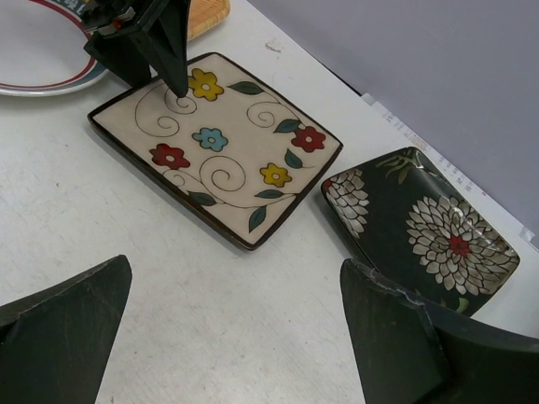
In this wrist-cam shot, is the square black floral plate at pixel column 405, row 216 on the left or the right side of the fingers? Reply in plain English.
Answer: Right, judging by the image.
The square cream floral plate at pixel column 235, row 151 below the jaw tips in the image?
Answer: No.
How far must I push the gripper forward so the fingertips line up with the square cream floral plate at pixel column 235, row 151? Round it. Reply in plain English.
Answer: 0.23 meters along the approach axis.
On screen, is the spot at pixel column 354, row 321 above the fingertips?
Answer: No.
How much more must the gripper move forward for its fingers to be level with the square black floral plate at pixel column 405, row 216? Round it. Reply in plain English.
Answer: 0.20 meters from the fingertips.
